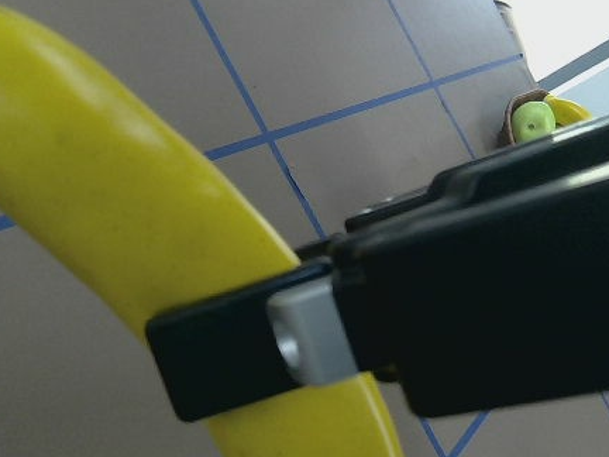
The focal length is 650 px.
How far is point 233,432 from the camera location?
0.128 metres

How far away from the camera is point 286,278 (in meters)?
0.117

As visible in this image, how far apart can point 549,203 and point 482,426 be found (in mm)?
736

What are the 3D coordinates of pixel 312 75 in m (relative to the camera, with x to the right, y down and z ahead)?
(0.009, -0.183, 0.792)

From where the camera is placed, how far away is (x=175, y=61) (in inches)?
25.42

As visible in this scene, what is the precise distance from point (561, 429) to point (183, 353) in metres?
0.876

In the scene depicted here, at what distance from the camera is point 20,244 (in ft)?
1.548

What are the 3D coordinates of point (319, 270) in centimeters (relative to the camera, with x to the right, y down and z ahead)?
(0.3, 0.7, 11.7)

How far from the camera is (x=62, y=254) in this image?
0.131m

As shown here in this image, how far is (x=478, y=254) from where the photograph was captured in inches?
3.48

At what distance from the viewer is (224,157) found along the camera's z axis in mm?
642

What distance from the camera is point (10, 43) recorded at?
126mm

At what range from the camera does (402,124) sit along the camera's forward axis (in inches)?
35.07

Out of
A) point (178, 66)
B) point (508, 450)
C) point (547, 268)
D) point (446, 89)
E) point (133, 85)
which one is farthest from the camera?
point (446, 89)

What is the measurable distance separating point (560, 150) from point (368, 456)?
69 mm

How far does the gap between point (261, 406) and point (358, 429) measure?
0.020 meters

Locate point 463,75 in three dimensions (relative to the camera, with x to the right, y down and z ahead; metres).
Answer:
(0.259, -0.250, 1.075)

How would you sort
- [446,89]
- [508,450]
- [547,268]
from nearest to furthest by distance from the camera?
[547,268], [508,450], [446,89]

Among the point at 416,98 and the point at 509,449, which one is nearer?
the point at 509,449

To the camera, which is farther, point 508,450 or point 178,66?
point 508,450

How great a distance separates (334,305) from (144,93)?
0.539m

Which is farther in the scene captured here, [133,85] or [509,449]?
[509,449]

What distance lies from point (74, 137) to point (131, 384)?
1.294 ft
